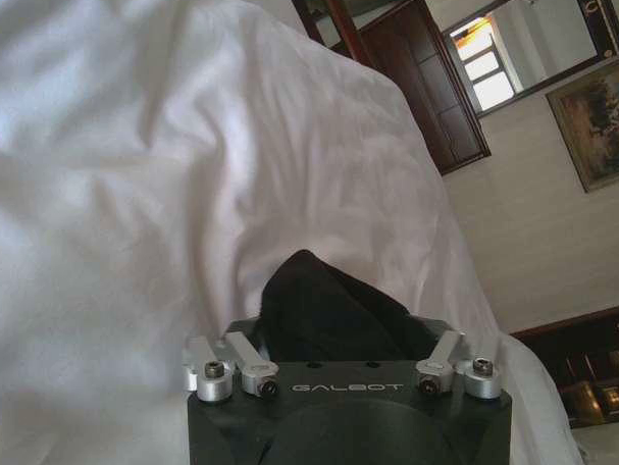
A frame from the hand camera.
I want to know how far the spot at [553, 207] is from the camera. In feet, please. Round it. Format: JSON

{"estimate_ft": 10}

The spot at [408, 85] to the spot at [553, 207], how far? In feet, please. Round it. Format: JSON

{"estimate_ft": 5}

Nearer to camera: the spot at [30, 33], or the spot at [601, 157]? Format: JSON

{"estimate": "spot at [30, 33]"}

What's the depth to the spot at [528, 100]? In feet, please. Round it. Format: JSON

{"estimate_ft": 10}

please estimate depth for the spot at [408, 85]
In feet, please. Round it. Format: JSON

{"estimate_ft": 9}

